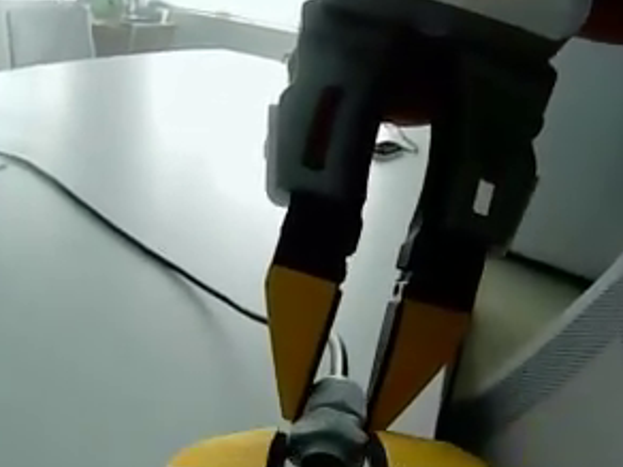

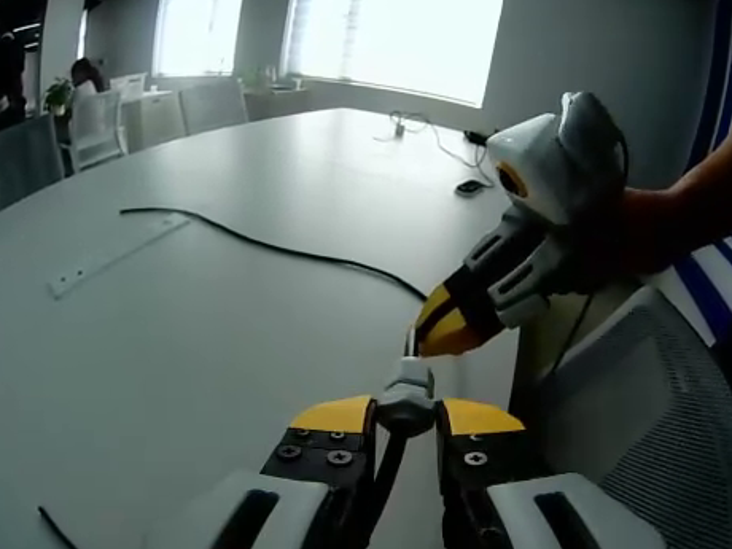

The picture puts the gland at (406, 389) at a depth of 0.12 metres.
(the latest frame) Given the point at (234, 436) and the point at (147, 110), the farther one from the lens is the point at (147, 110).
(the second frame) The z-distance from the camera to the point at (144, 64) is 3.36 metres.
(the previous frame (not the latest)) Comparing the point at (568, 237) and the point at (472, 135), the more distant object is the point at (568, 237).
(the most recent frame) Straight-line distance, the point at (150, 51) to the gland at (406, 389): 5.38 metres.
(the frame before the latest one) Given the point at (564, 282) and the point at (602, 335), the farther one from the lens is the point at (564, 282).
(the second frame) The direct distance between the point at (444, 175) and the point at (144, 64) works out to 5.02 metres.
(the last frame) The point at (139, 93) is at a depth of 2.47 metres.
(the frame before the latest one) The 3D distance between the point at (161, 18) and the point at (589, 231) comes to 2.87 metres.
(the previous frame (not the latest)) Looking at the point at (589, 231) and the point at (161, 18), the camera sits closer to the point at (589, 231).
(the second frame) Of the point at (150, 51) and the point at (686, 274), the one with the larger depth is the point at (150, 51).
